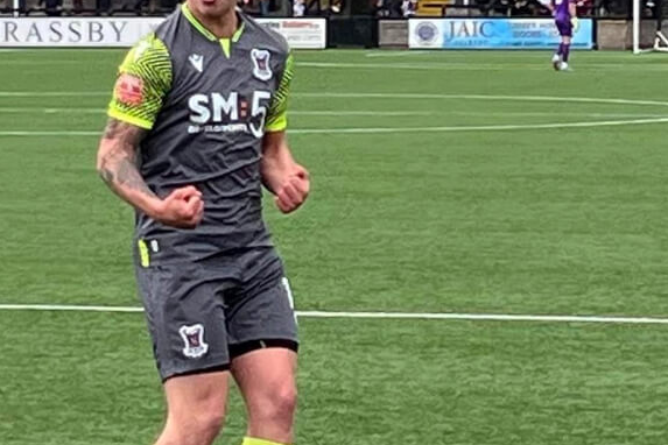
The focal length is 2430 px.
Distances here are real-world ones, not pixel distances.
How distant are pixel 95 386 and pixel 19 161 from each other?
41.0ft

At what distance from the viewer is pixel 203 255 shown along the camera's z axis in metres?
6.86

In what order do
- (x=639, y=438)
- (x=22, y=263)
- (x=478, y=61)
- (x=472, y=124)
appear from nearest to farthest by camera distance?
(x=639, y=438), (x=22, y=263), (x=472, y=124), (x=478, y=61)

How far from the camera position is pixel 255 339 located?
694 centimetres

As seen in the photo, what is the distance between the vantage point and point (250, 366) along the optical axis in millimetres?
6934

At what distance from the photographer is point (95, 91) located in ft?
117

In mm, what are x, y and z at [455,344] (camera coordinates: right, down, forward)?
(597, 601, 12045)

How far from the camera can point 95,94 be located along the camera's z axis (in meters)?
34.7

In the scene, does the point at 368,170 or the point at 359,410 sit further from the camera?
the point at 368,170

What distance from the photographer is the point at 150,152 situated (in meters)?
6.94

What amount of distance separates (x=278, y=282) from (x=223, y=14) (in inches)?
31.9

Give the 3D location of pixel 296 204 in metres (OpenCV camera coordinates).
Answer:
(-0.11, -0.05, 7.03)

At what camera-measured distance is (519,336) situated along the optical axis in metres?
12.3

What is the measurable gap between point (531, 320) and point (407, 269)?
2254 millimetres

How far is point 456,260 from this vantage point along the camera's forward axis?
15523 mm

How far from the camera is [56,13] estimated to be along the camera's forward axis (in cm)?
5546

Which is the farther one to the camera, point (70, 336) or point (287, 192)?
point (70, 336)

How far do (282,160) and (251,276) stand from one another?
0.42 m

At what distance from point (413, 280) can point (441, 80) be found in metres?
24.7

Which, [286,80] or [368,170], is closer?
[286,80]

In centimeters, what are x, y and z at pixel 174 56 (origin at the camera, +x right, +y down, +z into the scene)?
(-45, -47, 683)

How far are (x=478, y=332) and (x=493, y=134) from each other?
571 inches

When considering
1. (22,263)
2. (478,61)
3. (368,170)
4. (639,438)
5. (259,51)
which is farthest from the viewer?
(478,61)
